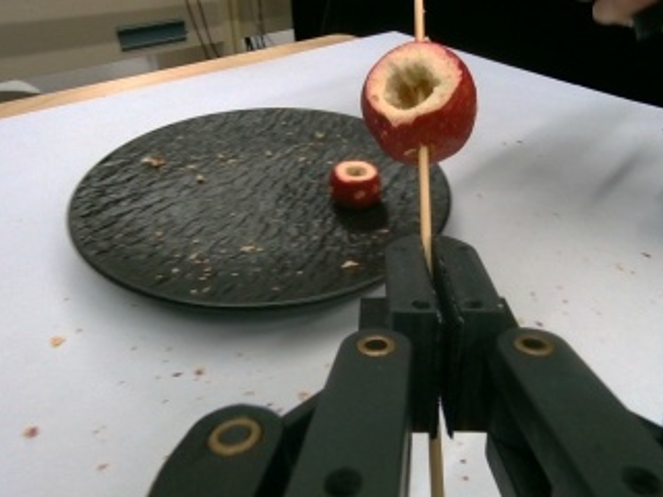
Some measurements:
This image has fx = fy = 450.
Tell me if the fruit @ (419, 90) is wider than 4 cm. no
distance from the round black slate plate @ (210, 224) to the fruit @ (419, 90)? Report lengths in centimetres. 17.5 cm
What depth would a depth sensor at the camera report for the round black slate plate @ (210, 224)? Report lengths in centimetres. 24.5 cm
